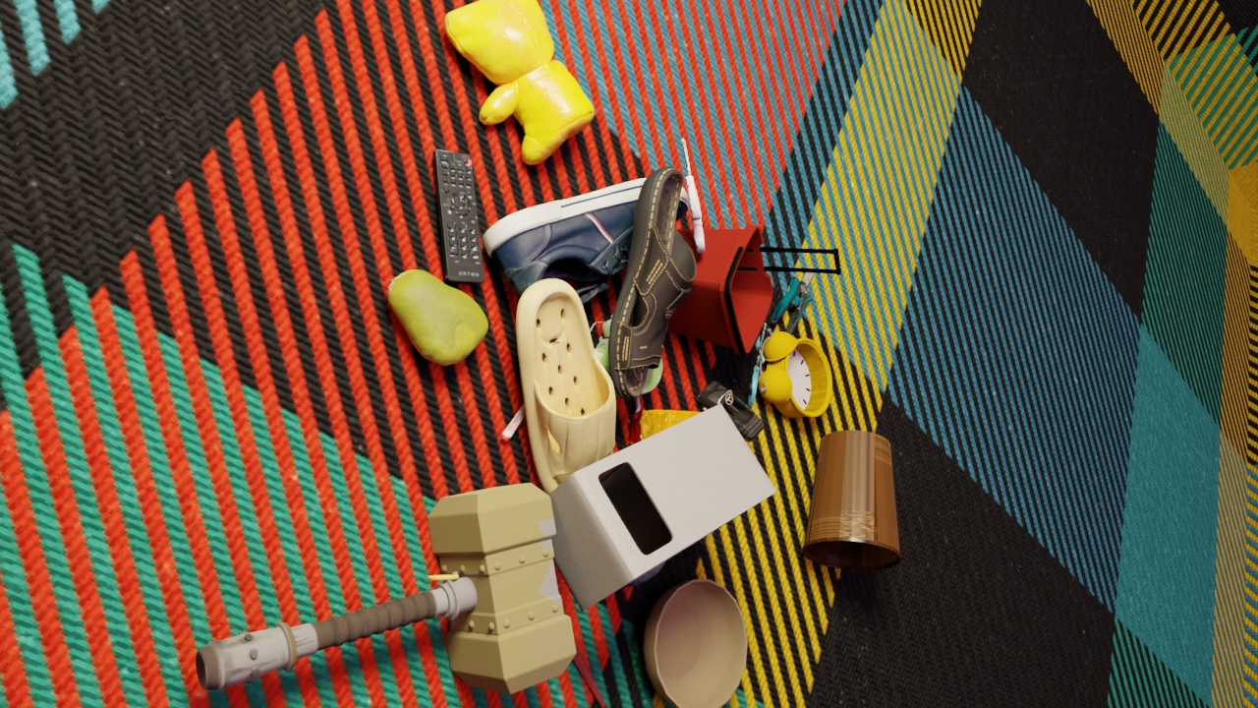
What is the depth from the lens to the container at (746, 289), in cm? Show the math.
Edges: (707, 229), (841, 272)
Actual span across the line of sight ~ 17.4 cm
Span in pixels = sqrt((841 - 707)**2 + (272 - 229)**2) = 141 px
Focal length ~ 900 px
Depth = focal length * actual span / span in pixels = 900 * 17.4 / 141 = 111.1 cm
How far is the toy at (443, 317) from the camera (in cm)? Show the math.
Edges: (399, 274), (470, 353)
Actual span across the line of sight ~ 11.1 cm
Span in pixels = sqrt((470 - 399)**2 + (353 - 274)**2) = 106 px
Depth = focal length * actual span / span in pixels = 900 * 11.1 / 106 = 94.2 cm
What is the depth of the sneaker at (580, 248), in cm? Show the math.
Edges: (498, 267), (701, 212)
Actual span across the line of sight ~ 25.0 cm
Span in pixels = sqrt((701 - 498)**2 + (267 - 212)**2) = 210 px
Depth = focal length * actual span / span in pixels = 900 * 25.0 / 210 = 107.1 cm
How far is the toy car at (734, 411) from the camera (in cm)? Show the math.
Edges: (702, 390), (761, 430)
Actual span across the line of sight ~ 9.4 cm
Span in pixels = sqrt((761 - 702)**2 + (430 - 390)**2) = 71 px
Depth = focal length * actual span / span in pixels = 900 * 9.4 / 71 = 119.2 cm
